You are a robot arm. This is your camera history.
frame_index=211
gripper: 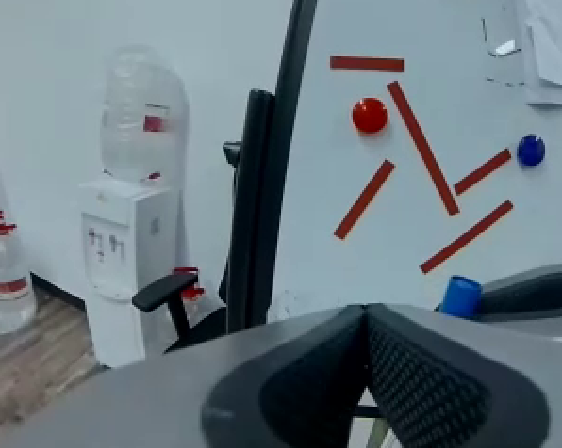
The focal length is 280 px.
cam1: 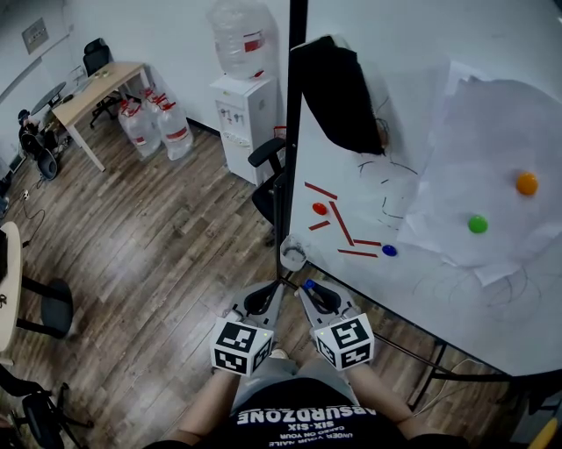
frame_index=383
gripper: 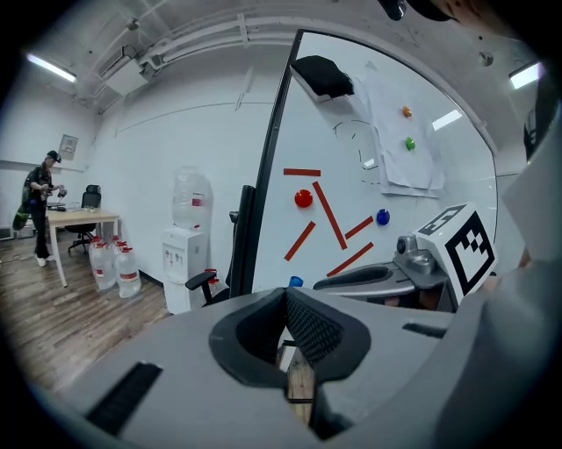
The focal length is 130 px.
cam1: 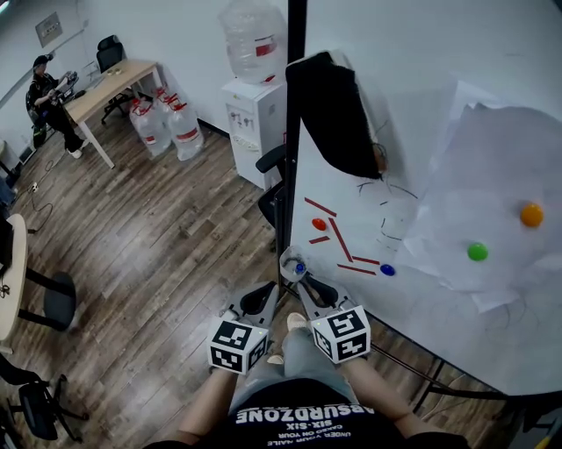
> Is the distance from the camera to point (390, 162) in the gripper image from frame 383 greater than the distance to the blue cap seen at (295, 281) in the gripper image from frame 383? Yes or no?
Yes
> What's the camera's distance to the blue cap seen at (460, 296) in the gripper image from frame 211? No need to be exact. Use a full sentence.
Measured from the camera, the blue cap seen at (460, 296) in the gripper image from frame 211 is 12 cm away.
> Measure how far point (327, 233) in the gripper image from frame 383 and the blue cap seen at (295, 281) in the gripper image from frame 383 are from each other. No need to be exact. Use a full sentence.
Point (327, 233) in the gripper image from frame 383 and the blue cap seen at (295, 281) in the gripper image from frame 383 are 10 cm apart.
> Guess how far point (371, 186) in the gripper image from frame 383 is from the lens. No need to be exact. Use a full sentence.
Point (371, 186) in the gripper image from frame 383 appears at a camera distance of 21 cm.
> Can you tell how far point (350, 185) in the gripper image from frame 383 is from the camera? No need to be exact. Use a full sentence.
The distance between the lens and point (350, 185) in the gripper image from frame 383 is 21 cm.
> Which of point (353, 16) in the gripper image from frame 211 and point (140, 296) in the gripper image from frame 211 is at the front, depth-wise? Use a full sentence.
Of point (353, 16) in the gripper image from frame 211 and point (140, 296) in the gripper image from frame 211, the one in front from the camera's view is point (353, 16) in the gripper image from frame 211.
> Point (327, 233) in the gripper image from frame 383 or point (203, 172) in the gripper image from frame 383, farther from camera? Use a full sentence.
Of point (327, 233) in the gripper image from frame 383 and point (203, 172) in the gripper image from frame 383, the more remote from the camera is point (203, 172) in the gripper image from frame 383.
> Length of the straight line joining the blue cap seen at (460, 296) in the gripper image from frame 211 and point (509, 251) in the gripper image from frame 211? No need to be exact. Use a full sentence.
The blue cap seen at (460, 296) in the gripper image from frame 211 and point (509, 251) in the gripper image from frame 211 are 16 cm apart.
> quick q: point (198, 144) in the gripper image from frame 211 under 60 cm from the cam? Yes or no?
No
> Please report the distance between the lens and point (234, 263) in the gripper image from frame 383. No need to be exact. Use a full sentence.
From where the picture was taken, point (234, 263) in the gripper image from frame 383 is about 22 cm away.
